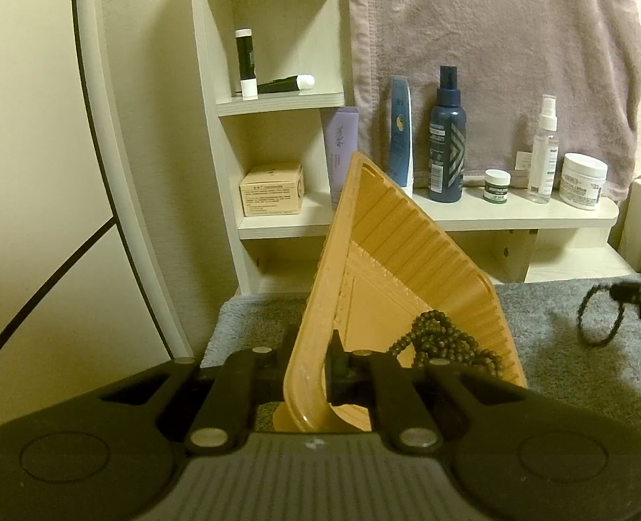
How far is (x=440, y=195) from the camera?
387 millimetres

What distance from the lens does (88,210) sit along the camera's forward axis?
357mm

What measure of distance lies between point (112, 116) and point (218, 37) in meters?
0.173

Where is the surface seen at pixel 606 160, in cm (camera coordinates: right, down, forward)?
(41.6, -14.0, 37.8)

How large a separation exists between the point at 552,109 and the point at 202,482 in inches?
17.80

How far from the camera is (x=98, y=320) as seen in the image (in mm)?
369

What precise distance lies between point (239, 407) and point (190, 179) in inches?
16.81

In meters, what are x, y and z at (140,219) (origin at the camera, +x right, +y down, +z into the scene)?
(-0.245, -0.055, 0.441)

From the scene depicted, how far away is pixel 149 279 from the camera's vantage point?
47.9 centimetres

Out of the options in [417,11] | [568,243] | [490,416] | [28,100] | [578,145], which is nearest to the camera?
[490,416]

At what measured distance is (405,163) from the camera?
0.364 m

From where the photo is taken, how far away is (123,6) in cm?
30.9

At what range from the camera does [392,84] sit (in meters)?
0.335

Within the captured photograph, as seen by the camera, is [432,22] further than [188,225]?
No

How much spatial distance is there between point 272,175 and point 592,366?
0.408 meters

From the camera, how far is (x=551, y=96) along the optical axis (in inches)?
12.53

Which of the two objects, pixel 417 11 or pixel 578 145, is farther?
pixel 578 145

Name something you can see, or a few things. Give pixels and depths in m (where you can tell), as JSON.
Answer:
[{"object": "orange ribbed tray", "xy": [400, 252], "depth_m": 0.338}, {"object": "long dark wooden bead strand", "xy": [443, 343]}, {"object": "pink towel", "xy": [491, 41], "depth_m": 0.319}, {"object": "grey mat", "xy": [587, 376], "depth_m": 0.268}, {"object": "small box", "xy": [271, 190], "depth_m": 0.373}]
